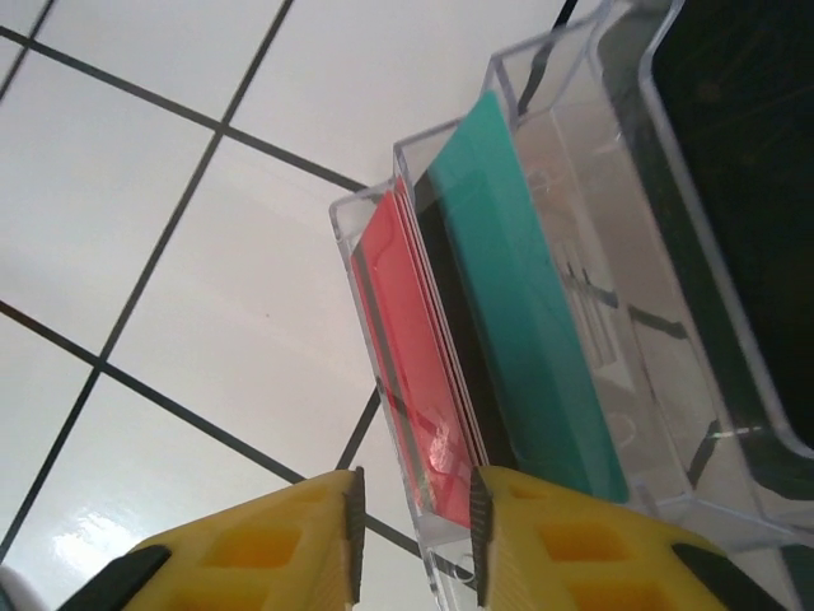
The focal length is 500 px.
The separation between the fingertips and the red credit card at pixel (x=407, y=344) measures 44 millimeters.
